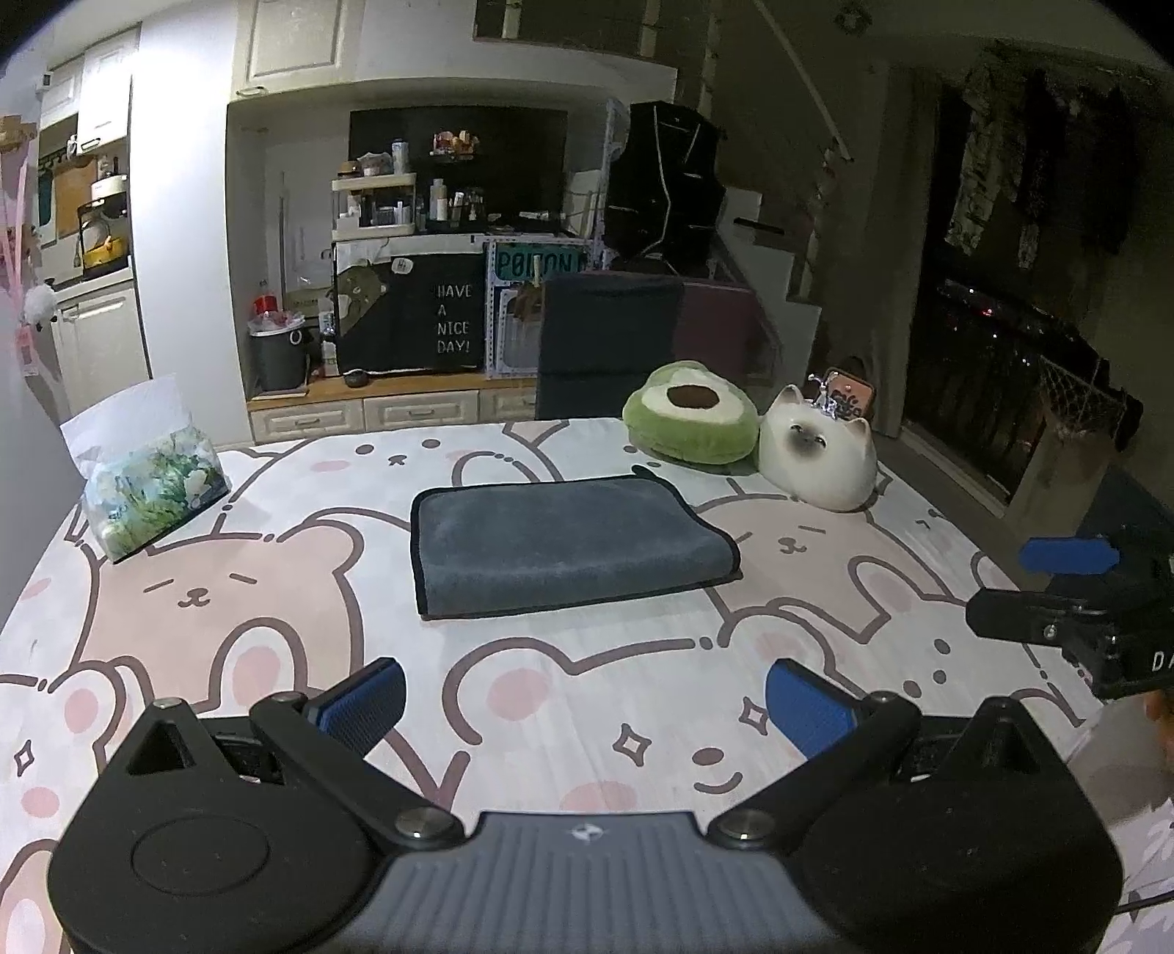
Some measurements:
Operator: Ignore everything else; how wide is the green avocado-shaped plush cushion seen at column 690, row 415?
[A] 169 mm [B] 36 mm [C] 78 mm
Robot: A
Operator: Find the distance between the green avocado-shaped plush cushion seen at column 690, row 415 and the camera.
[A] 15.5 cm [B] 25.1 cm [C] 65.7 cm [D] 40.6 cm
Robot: C
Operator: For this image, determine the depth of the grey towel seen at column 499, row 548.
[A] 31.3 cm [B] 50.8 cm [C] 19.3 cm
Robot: B
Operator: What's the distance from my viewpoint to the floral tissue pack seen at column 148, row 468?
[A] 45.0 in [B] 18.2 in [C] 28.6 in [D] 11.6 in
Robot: B
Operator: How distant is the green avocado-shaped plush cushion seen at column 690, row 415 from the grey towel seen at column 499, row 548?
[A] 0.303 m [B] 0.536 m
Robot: A
